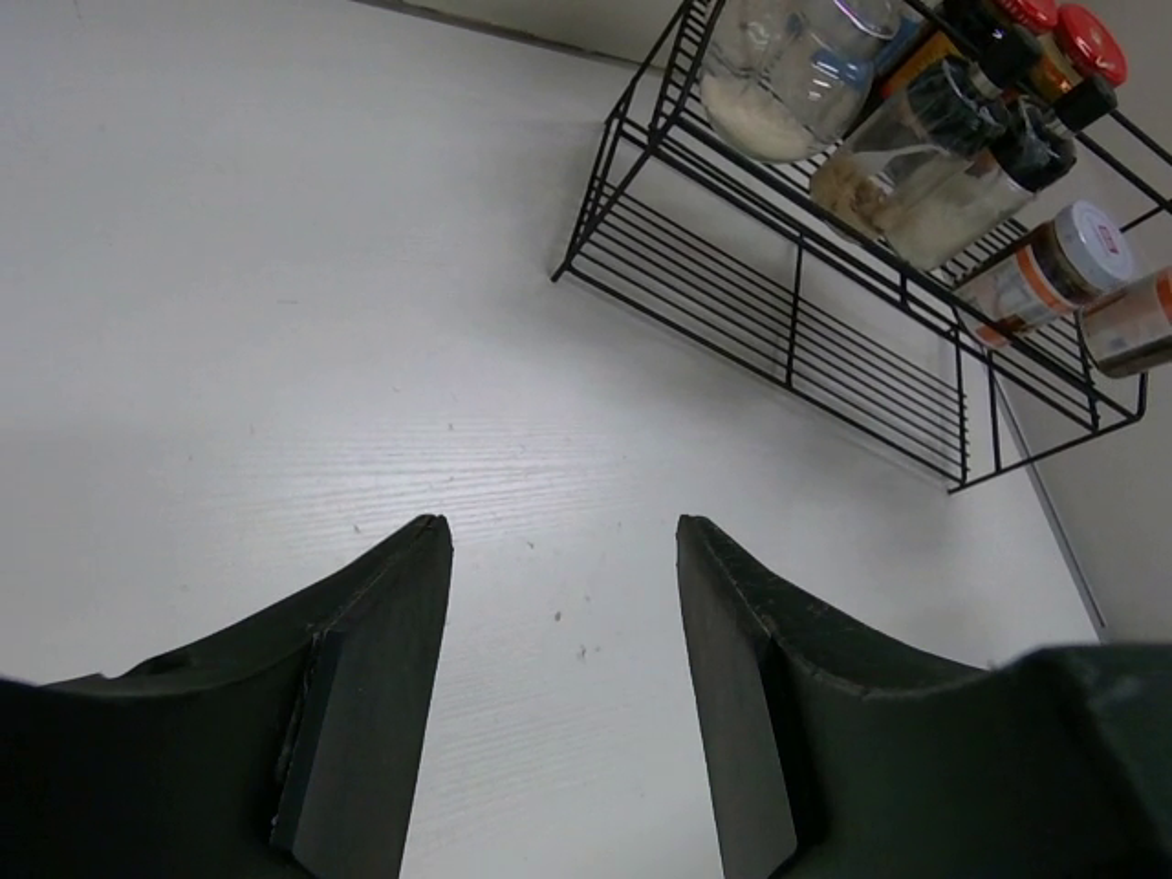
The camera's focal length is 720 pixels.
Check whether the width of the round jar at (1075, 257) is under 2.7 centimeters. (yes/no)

no

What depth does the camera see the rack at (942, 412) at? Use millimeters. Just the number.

712

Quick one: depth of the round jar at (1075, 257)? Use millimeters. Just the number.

441

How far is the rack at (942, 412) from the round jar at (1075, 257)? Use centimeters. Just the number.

28.8

